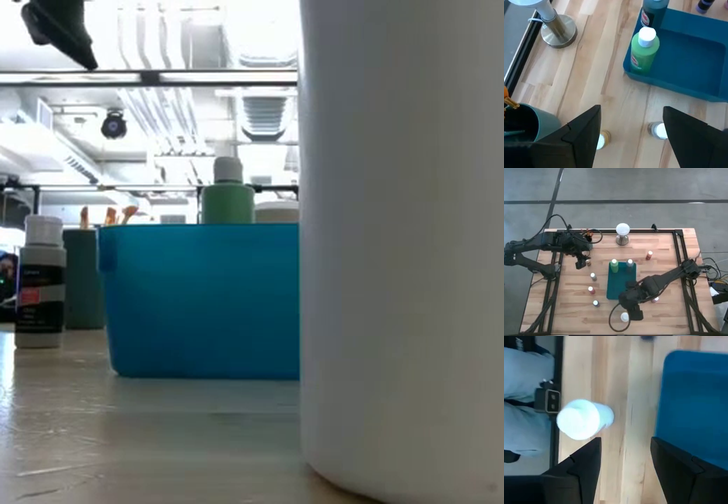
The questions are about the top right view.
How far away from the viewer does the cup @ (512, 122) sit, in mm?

284 millimeters.

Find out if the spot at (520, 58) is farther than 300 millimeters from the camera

Yes.

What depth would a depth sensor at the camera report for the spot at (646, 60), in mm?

284 millimeters.

